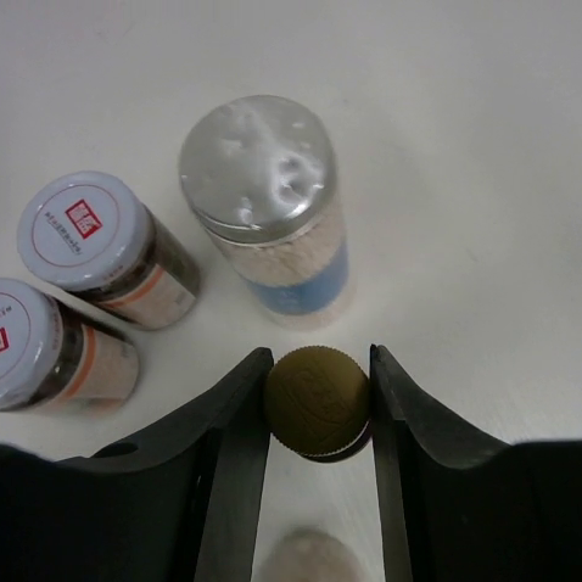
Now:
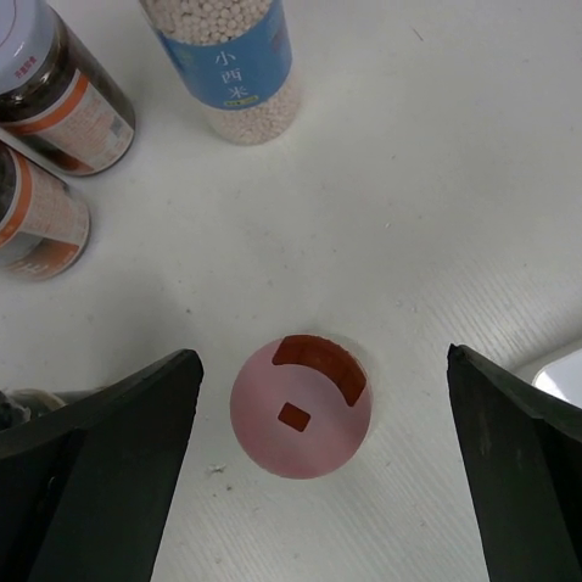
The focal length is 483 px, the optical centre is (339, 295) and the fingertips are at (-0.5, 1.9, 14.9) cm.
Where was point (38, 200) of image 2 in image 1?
[96, 369]
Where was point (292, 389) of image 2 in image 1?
out of view
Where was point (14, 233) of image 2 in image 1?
[68, 399]
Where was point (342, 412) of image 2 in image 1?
out of view
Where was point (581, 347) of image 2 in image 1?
out of view
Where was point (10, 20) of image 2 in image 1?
[113, 231]
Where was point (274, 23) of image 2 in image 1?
[335, 266]
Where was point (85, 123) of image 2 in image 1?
[153, 301]
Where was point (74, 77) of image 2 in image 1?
[154, 269]
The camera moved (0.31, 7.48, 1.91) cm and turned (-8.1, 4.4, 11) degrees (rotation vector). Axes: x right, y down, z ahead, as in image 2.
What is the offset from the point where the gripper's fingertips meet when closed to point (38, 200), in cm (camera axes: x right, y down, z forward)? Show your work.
Match in image 1: (96, 369)
Lens distortion: small
Without the rotation = (96, 369) rotated by (8.1, -4.4, -11) degrees = (66, 352)
Parallax in y = 352 - 200 = 152 px
Pixels from centre = 352 - 295 = 57 px
Depth = (focal length * move down - pixels from centre * move ahead) / parallax = (483 * 7.48 - 57 * 1.91) / 152 = (3612.84 - 108.87) / 152 = 3503.97 / 152 = 23.1 cm
Right of the camera: about -14.6 cm
Down from the camera: about -4.6 cm
Offset = (right, down, depth) - fingertips = (-14.6, -4.6, 23.1) - (-0.5, 1.9, 14.9) = (-14.1, -6.5, 8.2) cm
If I closed now, would that point be between the fingertips? no
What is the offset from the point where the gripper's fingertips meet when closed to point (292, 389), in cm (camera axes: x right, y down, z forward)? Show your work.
Match in image 1: out of view, so can't triangulate
Estimated depth: about 14.6 cm
Right of the camera = (x - centre x) * depth / focal length = (292 - 339) * 14.6 / 483 = -1.4 cm
Down from the camera = (y - centre y) * depth / focal length = (389 - 295) * 14.6 / 483 = 2.8 cm
Offset = (right, down, depth) - fingertips = (-1.4, 2.8, 14.6) - (-0.5, 1.9, 14.9) = (-0.9, 0.9, -0.3) cm
If I closed now, would that point be between the fingertips? yes
